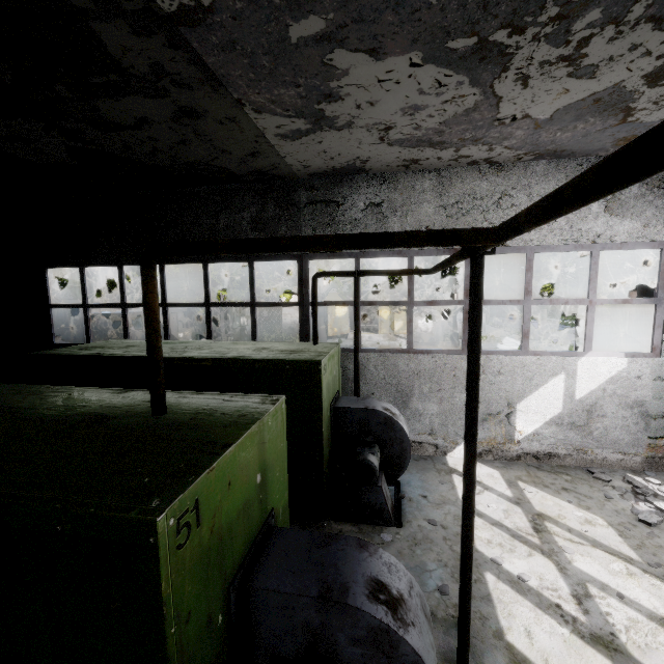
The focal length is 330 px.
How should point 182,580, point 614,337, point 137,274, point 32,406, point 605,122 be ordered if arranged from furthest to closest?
1. point 137,274
2. point 614,337
3. point 605,122
4. point 32,406
5. point 182,580

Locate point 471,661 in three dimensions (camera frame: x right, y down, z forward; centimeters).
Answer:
(156, 368, 371)

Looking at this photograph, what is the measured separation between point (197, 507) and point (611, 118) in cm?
792

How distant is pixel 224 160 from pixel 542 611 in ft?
30.0

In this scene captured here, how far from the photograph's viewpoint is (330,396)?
6301 millimetres

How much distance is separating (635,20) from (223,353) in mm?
7004

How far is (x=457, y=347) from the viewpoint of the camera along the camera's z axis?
1385cm

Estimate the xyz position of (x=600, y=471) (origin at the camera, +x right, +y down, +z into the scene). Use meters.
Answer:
(5.99, 3.11, 7.41)

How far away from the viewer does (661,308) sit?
716 cm

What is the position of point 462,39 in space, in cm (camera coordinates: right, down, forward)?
(146, -328, 373)

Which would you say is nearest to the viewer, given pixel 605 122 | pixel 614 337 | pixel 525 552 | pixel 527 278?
pixel 525 552

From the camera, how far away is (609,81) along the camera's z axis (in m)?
4.51

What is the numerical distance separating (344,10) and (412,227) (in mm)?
4898

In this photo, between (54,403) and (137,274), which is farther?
(137,274)

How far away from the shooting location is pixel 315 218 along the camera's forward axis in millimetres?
8195

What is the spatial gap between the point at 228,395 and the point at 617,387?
8463mm

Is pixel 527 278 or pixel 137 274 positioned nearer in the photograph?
pixel 527 278

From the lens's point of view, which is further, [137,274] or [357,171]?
[137,274]

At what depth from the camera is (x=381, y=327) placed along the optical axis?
30.8 metres

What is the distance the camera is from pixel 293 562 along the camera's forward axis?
2686 mm

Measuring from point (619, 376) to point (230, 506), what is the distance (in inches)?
344

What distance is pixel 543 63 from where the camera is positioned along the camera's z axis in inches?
163

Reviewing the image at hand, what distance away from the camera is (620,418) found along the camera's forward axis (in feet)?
24.6
